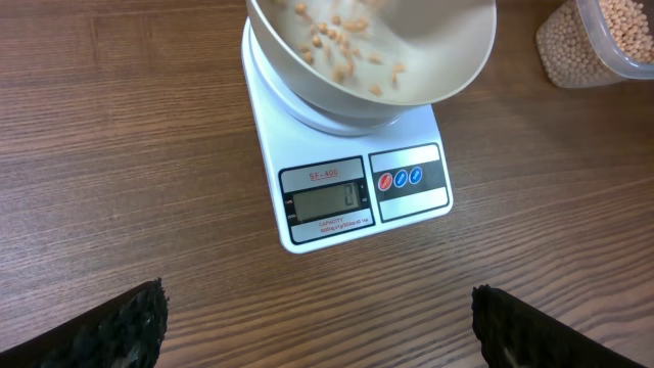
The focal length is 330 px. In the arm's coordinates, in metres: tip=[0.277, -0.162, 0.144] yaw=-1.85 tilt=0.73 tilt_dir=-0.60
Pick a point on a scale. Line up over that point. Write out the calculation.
Scale: at (358, 169)
Where the gripper would land: (267, 277)
Error right in the picture ≈ 0.063 m
Error up in the picture ≈ 0.082 m
Picture right, in the arm's axes = (cos(yaw), sin(yaw)) = (cos(-1.85), sin(-1.85)) = (-0.276, -0.961)
Picture up, in the arm's axes = (-sin(yaw), cos(yaw)) = (0.961, -0.276)
Move = error right × picture right + error up × picture up = 0.063 × (-0.276, -0.961) + 0.082 × (0.961, -0.276) = (0.061, -0.083) m
New position = tip + move = (0.277, -0.162) + (0.061, -0.083) = (0.338, -0.245) m
Length of the move = √(0.061² + (-0.083)²) = 0.103 m
Already lined up (within 0.02 m)? 0.103 ≥ 0.02, so no
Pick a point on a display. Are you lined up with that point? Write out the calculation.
Display: at (323, 202)
Where the gripper would land: (267, 277)
Error right in the picture ≈ 0.036 m
Error up in the picture ≈ 0.054 m
Picture right, in the arm's axes = (cos(yaw), sin(yaw)) = (cos(-1.85), sin(-1.85)) = (-0.276, -0.961)
Picture up, in the arm's axes = (-sin(yaw), cos(yaw)) = (0.961, -0.276)
Move = error right × picture right + error up × picture up = 0.036 × (-0.276, -0.961) + 0.054 × (0.961, -0.276) = (0.042, -0.049) m
New position = tip + move = (0.277, -0.162) + (0.042, -0.049) = (0.319, -0.211) m
Length of the move = √(0.042² + (-0.049)²) = 0.065 m
Lined up (within 0.02 m)? 0.065 ≥ 0.02, so no
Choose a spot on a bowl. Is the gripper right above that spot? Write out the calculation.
Bowl: at (446, 29)
Where the gripper would land: (267, 277)
Error right in the picture ≈ 0.117 m
Error up in the picture ≈ 0.183 m
Picture right, in the arm's axes = (cos(yaw), sin(yaw)) = (cos(-1.85), sin(-1.85)) = (-0.276, -0.961)
Picture up, in the arm's axes = (-sin(yaw), cos(yaw)) = (0.961, -0.276)
Move = error right × picture right + error up × picture up = 0.117 × (-0.276, -0.961) + 0.183 × (0.961, -0.276) = (0.144, -0.163) m
New position = tip + move = (0.277, -0.162) + (0.144, -0.163) = (0.421, -0.325) m
Length of the move = √(0.144² + (-0.163)²) = 0.217 m
Lined up (within 0.02 m)? 0.217 ≥ 0.02, so no
